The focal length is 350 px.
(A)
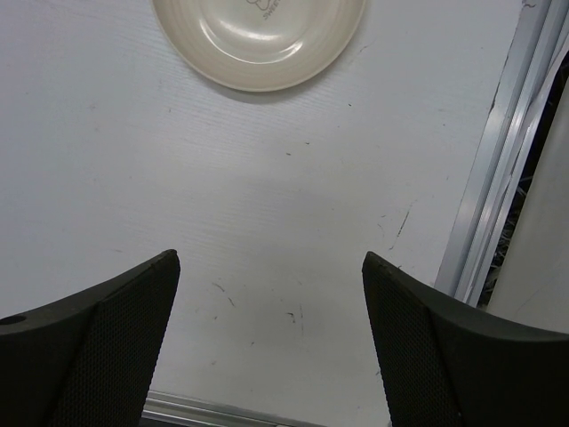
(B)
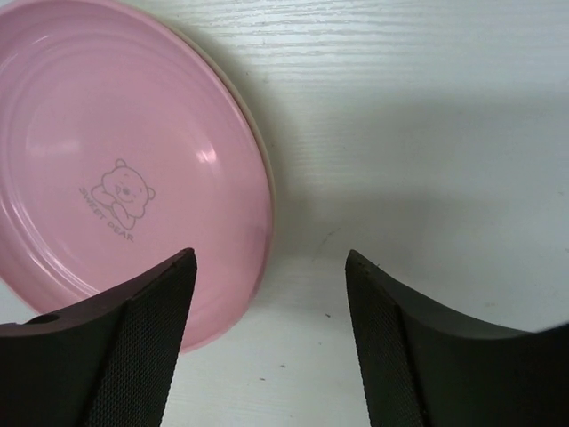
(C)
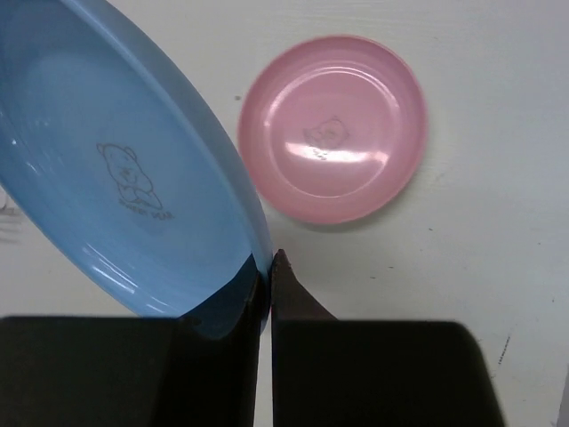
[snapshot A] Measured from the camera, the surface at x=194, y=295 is 0.385 m away.
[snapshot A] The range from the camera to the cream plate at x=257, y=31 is 0.338 m.
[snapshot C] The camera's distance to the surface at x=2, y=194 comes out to 0.538 m.
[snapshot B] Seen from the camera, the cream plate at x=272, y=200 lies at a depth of 0.189 m.
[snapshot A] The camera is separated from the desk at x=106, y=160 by 0.358 m.
